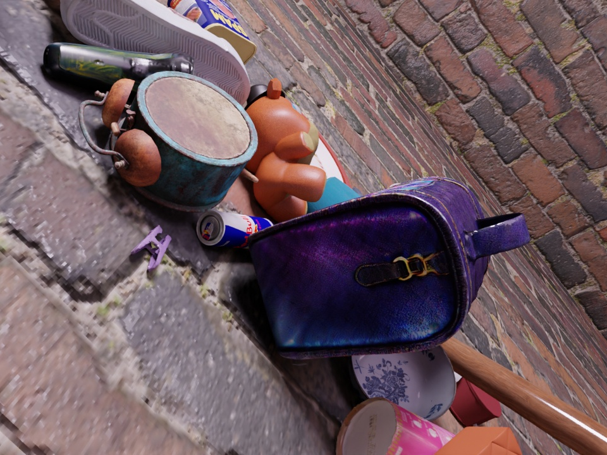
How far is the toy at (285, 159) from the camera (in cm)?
67.4
